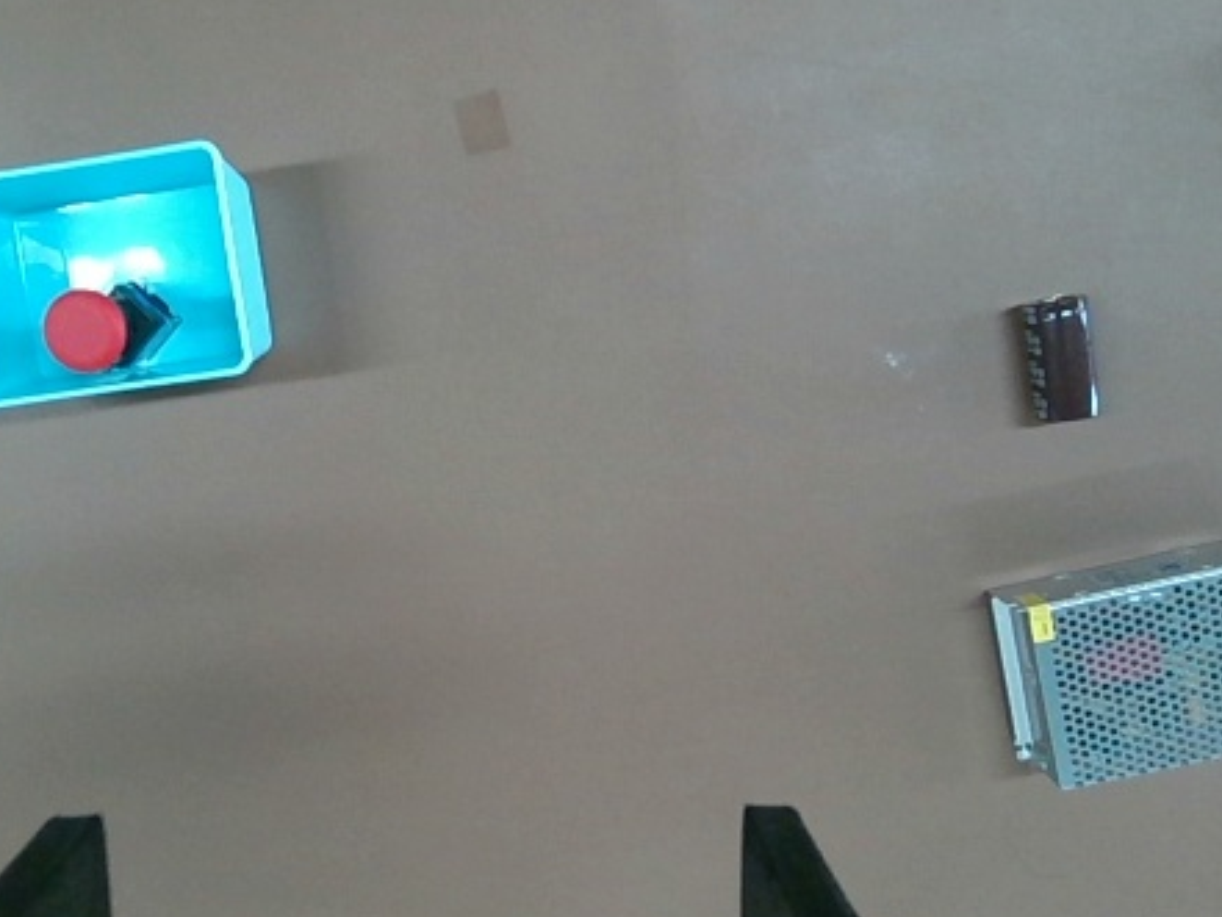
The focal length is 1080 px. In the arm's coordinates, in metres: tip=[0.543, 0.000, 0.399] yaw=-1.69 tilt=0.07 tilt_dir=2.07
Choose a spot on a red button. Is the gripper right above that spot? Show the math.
Red button: pixel (87, 322)
Going straight down, the gripper lands at: (524, 448)
Error right in the picture: about -0.198 m
Error up in the picture: about 0.073 m
Picture right, in the arm's axes = (cos(yaw), sin(yaw)) = (cos(-1.69), sin(-1.69)) = (-0.119, -0.993)
Picture up, in the arm's axes = (-sin(yaw), cos(yaw)) = (0.993, -0.119)
Move = error right * picture right + error up * picture up = -0.198 * (-0.119, -0.993) + 0.073 * (0.993, -0.119) = (0.096, 0.188) m
New position = tip + move = (0.543, 0.000) + (0.096, 0.188) = (0.639, 0.188) m
Length of the move = sqrt(0.096^2 + 0.188^2) = 0.211 m
Lined up (within 0.02 m)? 0.211 >= 0.02, so no
